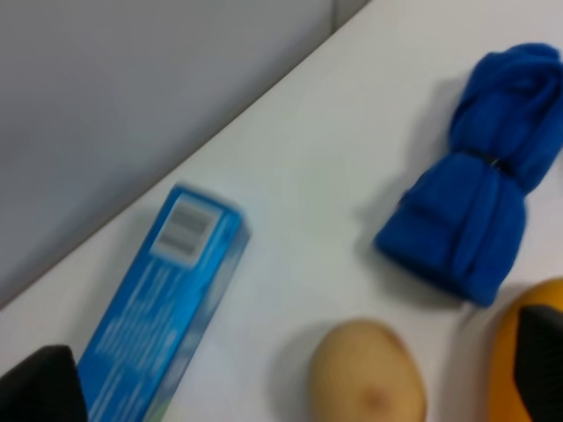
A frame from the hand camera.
Is point (x=262, y=54) or point (x=58, y=287) the nearer one?
A: point (x=58, y=287) B: point (x=262, y=54)
Answer: A
Find which of point (x=200, y=368) and point (x=343, y=110) lies farther from the camera.
A: point (x=200, y=368) B: point (x=343, y=110)
Answer: B
Checking: how far is point (x=456, y=344) from my camera right now?
A: 693 millimetres B: 342 millimetres C: 1405 millimetres
Answer: B
Estimate, in the real 3D scene, the distance from point (x=58, y=287) to point (x=369, y=226).
A: 102 millimetres B: 48 millimetres C: 22 millimetres D: 217 millimetres
Answer: D
Which is closer: point (x=110, y=36), point (x=369, y=226)?
A: point (x=110, y=36) B: point (x=369, y=226)
Answer: A
Length of the straight line joining point (x=456, y=344) and point (x=343, y=110)?
A: 181 millimetres B: 298 millimetres
Answer: A
